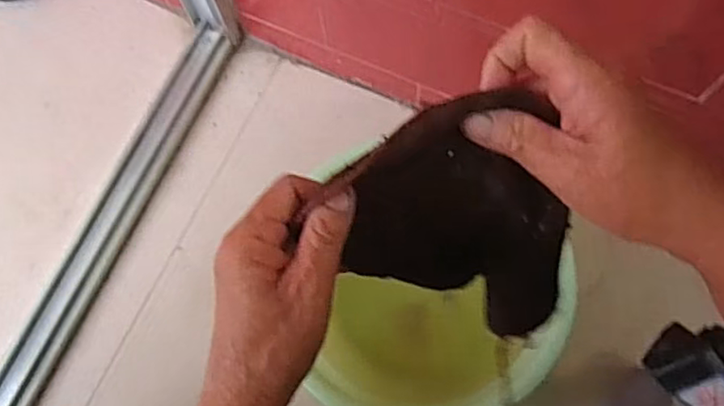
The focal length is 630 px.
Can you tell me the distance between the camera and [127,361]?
899mm

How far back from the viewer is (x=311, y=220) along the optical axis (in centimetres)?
32.2

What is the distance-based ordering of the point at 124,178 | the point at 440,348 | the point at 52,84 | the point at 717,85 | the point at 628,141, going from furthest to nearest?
the point at 52,84, the point at 124,178, the point at 440,348, the point at 717,85, the point at 628,141

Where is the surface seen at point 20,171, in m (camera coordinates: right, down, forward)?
(-0.535, -0.050, 0.974)

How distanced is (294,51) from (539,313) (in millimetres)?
663

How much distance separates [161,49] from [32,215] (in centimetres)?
32.8

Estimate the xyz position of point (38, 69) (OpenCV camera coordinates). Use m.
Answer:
(-0.545, -0.224, 1.052)

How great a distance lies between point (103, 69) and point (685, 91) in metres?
0.863

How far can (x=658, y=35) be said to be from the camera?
0.612 metres

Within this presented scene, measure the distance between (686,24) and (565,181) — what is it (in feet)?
1.232

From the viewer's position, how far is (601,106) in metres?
0.288

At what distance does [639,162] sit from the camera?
286mm

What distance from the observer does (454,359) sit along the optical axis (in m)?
0.843

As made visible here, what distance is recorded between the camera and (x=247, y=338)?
0.308 m

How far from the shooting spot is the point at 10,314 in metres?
0.906

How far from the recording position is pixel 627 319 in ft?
2.644

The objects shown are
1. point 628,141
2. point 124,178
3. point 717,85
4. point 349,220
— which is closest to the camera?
point 628,141

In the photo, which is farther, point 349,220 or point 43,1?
point 43,1

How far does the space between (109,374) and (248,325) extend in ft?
2.236

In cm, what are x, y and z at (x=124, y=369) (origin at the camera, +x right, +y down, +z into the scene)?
(-34.2, 24.0, 89.6)

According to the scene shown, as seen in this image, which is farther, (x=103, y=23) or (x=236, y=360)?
(x=103, y=23)

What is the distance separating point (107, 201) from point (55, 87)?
10.17 inches

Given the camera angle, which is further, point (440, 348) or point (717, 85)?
point (440, 348)
